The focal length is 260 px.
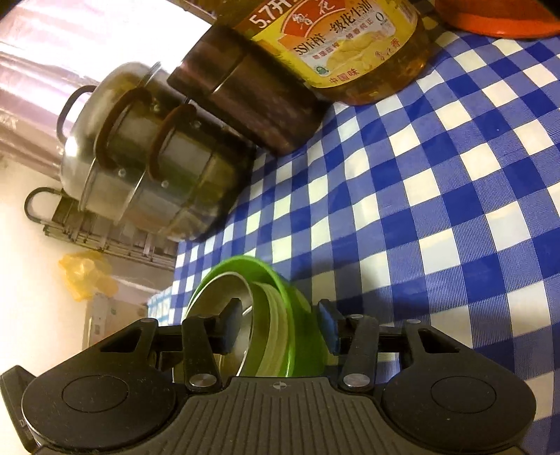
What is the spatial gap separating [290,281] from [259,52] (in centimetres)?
26.3

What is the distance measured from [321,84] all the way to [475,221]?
207mm

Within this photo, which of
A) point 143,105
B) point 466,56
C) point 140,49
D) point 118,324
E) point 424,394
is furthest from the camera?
point 118,324

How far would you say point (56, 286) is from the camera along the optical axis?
1.321 m

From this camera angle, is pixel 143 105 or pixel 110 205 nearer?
pixel 143 105

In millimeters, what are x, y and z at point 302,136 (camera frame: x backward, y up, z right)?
(-325, 139, 31)

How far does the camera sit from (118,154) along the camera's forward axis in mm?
265

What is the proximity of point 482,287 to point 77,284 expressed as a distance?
1.994 meters

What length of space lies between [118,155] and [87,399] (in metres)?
0.307

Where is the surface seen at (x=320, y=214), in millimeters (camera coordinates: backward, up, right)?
(-263, 29, 41)

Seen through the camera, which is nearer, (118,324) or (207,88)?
(207,88)

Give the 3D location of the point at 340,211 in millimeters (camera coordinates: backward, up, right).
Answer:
(-242, 29, 57)

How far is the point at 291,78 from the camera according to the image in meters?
0.282

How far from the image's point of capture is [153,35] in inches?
32.88

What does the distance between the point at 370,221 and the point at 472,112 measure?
13.6 cm

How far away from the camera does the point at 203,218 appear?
0.392 metres

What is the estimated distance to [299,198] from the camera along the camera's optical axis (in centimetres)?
29.7

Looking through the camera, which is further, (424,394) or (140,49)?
(140,49)

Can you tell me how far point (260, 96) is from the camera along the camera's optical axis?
28.1 cm

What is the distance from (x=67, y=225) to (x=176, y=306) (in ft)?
6.196

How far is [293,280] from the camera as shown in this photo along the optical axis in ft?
0.857

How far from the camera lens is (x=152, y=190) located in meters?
0.318

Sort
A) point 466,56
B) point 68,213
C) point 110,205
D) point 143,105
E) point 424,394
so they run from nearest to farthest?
point 424,394
point 466,56
point 143,105
point 110,205
point 68,213
